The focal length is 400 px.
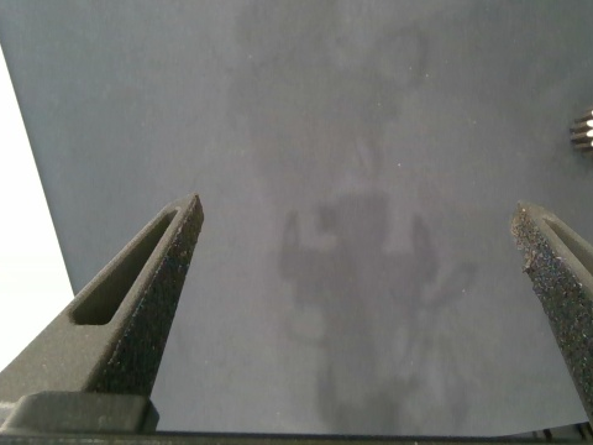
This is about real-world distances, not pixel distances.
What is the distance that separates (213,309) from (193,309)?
0.73 inches

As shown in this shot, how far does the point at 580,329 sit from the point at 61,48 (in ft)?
1.401

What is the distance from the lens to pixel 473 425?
349mm

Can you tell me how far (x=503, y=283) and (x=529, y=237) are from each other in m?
0.254

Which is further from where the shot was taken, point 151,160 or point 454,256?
point 151,160

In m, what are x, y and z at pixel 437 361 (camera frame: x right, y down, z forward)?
(0.126, 0.124, 0.349)

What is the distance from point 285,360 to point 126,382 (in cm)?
30.5

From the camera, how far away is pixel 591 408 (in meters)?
0.082

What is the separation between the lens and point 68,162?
37.4 centimetres

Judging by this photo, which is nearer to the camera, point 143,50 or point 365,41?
point 365,41

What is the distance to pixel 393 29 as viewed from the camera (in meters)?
0.326

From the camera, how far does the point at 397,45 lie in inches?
12.86

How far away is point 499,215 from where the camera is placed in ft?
1.079

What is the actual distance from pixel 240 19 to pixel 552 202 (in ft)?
1.004

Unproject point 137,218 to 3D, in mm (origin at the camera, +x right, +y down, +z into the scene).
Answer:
(-142, -4, 372)

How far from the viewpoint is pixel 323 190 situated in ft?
1.141

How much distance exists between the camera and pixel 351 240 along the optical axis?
13.73 inches

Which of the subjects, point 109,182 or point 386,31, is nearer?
point 386,31

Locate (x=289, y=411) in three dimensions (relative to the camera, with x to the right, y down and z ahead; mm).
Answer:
(-6, 175, 373)

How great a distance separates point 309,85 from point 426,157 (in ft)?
0.382

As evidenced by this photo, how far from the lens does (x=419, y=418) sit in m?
0.356
